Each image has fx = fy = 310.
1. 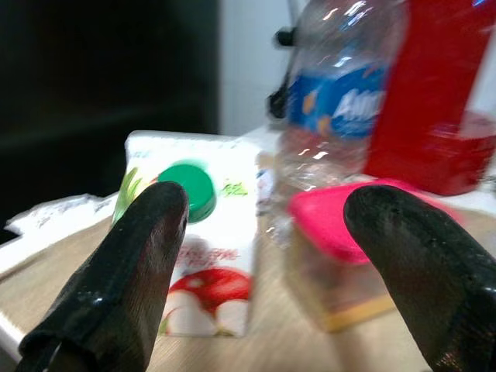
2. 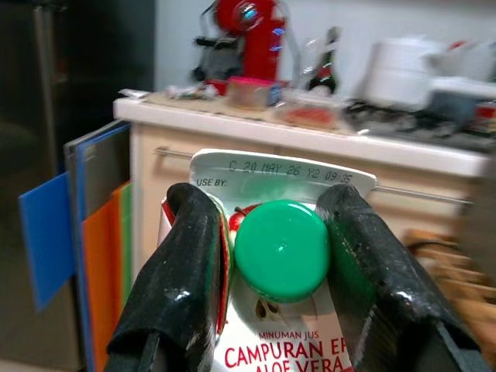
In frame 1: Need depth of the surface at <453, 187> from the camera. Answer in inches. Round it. 13
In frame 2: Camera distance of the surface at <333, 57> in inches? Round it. 38
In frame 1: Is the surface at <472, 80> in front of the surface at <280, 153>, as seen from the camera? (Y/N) N
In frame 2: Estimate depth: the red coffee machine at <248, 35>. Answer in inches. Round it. 34
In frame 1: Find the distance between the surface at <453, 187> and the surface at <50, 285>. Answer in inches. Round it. 15
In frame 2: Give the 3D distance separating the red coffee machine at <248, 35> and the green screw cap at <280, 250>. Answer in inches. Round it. 35
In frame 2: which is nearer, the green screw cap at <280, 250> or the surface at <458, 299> green screw cap at <280, 250>
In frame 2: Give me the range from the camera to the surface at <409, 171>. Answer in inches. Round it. 23
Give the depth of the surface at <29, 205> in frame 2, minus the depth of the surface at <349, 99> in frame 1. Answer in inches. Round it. 15
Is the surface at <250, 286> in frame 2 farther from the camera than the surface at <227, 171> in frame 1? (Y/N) N
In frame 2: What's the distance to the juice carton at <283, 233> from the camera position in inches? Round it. 3
